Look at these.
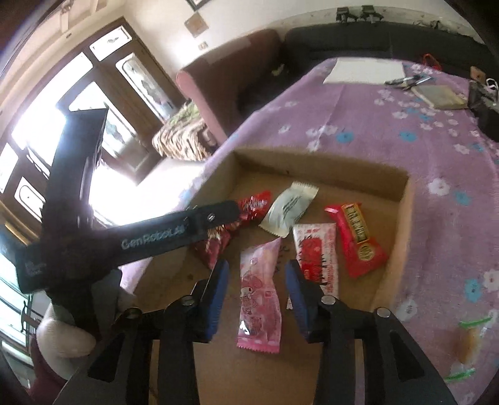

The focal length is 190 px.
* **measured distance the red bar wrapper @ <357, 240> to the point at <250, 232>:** 10.1 cm
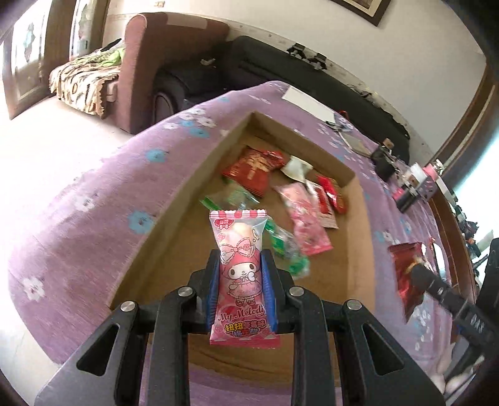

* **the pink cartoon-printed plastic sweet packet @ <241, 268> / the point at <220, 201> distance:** 8.0 cm
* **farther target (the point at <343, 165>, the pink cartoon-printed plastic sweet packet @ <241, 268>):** The point at <343, 165>
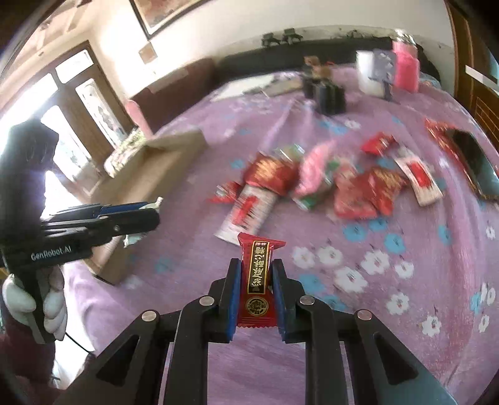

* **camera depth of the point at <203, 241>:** 20.6 cm
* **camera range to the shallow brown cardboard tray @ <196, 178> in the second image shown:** 16.2 cm
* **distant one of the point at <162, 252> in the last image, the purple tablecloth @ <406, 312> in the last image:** The point at <162, 252> in the last image
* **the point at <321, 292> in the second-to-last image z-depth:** 16.7 cm
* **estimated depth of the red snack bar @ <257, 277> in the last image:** 10.6 cm
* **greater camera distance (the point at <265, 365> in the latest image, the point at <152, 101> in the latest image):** The point at <152, 101> in the latest image
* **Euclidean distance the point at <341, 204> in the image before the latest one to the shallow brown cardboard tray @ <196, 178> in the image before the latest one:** 20.6 cm
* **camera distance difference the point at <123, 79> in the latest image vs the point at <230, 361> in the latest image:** 181.2 cm
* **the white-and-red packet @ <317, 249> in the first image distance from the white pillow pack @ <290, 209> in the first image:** 4.6 cm
